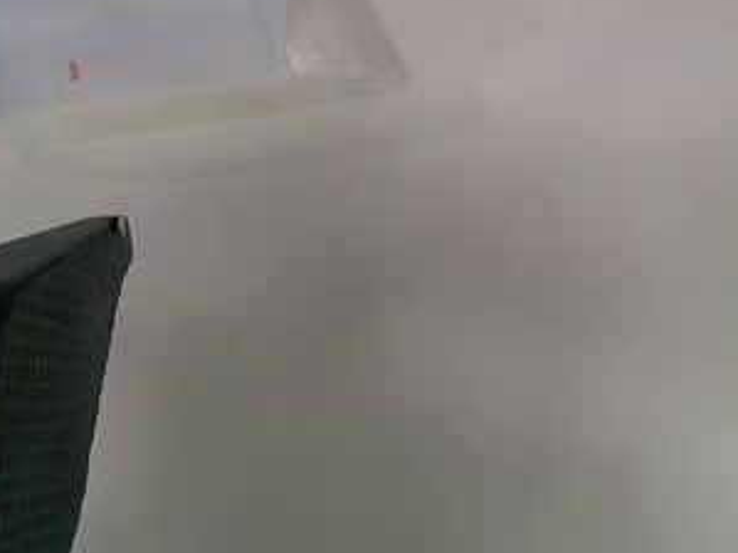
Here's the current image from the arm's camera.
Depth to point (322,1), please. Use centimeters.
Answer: 31.2 cm
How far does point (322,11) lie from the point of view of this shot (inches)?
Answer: 12.2 in
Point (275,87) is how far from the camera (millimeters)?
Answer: 285 mm
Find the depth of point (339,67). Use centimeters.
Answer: 29.3 cm
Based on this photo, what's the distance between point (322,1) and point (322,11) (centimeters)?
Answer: 0.5 cm
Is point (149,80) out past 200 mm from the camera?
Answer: yes
